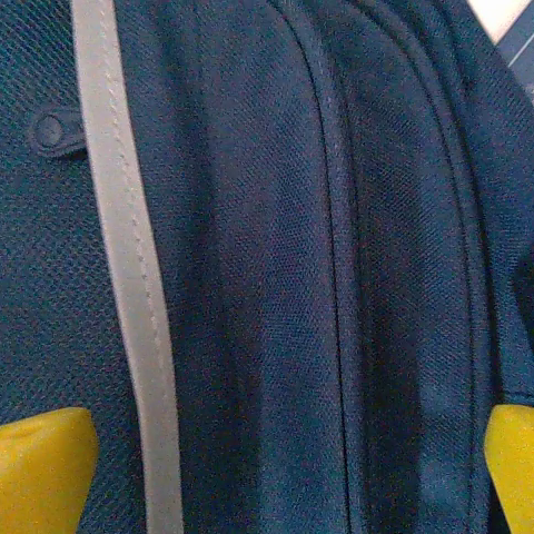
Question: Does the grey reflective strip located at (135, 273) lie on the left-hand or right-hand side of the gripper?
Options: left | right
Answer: left

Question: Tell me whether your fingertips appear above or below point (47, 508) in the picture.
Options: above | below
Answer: above

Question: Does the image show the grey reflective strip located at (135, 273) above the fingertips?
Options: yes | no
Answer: yes

